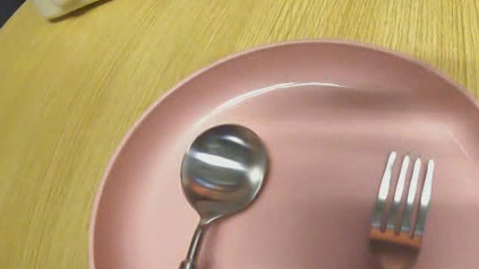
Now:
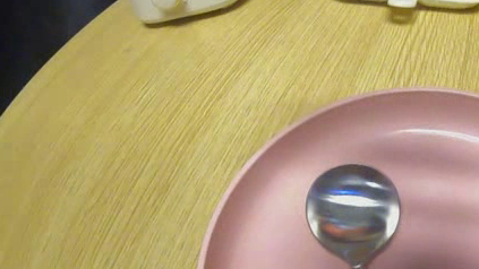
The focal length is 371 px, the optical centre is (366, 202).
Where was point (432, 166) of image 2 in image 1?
[303, 118]
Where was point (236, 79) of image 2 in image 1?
[125, 59]
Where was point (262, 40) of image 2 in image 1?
[150, 16]
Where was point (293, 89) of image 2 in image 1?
[176, 60]
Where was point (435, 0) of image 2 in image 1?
out of view
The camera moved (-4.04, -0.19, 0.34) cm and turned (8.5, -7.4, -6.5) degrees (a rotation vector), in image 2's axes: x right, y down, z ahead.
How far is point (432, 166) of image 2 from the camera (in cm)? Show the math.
Match in image 1: (303, 118)
Lens distortion: too large to triangulate
Estimated depth ≈ 19.9 cm
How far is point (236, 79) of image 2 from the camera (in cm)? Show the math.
Match in image 1: (125, 59)
Lens distortion: too large to triangulate
Estimated depth ≈ 24.9 cm
